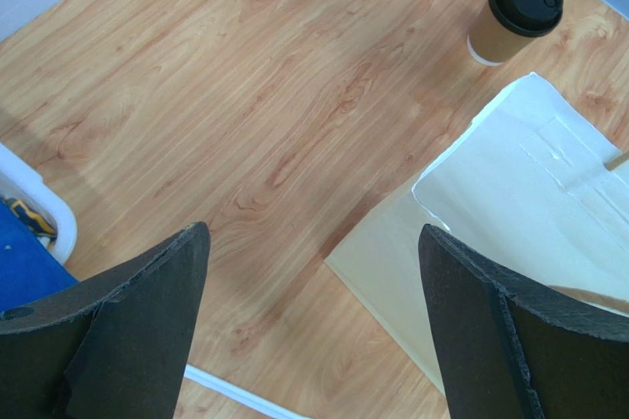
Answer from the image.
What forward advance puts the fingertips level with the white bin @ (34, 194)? 13.4 cm
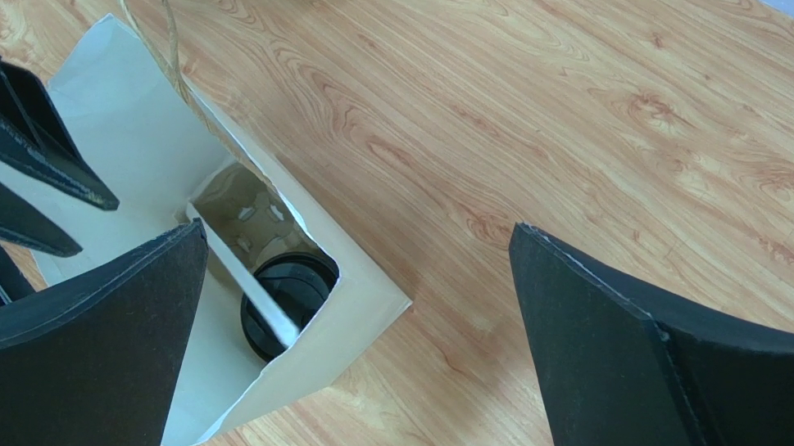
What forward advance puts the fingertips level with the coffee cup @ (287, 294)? 10.3 cm
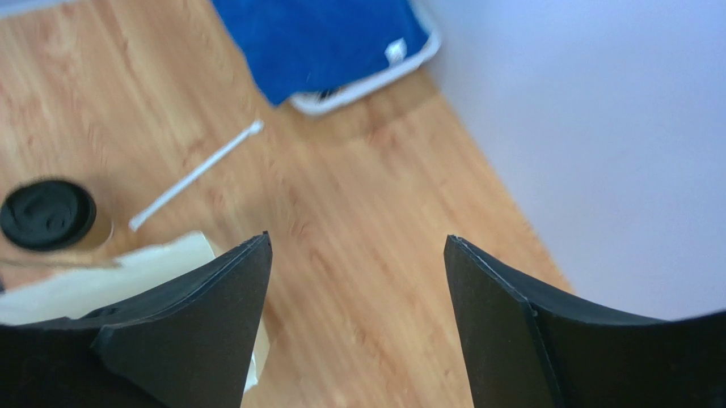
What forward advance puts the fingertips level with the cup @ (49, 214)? 16.0 cm
